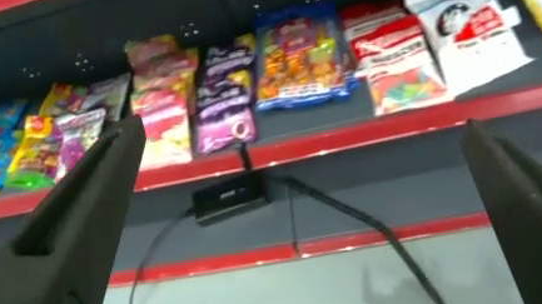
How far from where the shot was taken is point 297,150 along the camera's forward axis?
2.345ft

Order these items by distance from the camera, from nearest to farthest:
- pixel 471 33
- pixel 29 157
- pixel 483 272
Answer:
pixel 471 33 → pixel 29 157 → pixel 483 272

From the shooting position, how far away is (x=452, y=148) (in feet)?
3.397

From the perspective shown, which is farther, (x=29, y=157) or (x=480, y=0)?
(x=29, y=157)

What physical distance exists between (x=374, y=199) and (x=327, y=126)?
402mm

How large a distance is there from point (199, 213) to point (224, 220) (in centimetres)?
6.8

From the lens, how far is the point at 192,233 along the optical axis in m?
1.105

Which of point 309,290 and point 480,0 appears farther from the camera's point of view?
point 309,290

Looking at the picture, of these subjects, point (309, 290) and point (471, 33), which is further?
point (309, 290)

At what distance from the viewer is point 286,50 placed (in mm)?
763

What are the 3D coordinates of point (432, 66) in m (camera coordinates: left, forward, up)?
(-0.265, 0.674, 0.138)

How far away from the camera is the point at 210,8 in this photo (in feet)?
2.683

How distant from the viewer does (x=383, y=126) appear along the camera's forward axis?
684 mm

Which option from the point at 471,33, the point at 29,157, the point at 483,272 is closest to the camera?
the point at 471,33

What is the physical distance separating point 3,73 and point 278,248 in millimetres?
752

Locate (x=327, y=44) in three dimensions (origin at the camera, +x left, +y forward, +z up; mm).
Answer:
(-103, 748, 194)

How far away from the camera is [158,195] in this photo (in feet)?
3.889

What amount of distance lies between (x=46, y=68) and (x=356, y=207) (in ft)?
2.581

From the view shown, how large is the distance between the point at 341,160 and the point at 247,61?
42.4 centimetres

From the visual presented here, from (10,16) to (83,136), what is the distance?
10.97 inches

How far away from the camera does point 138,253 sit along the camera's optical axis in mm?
1116

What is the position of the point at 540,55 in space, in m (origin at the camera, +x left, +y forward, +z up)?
(-0.437, 0.665, 0.156)

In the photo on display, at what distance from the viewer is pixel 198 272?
1094mm
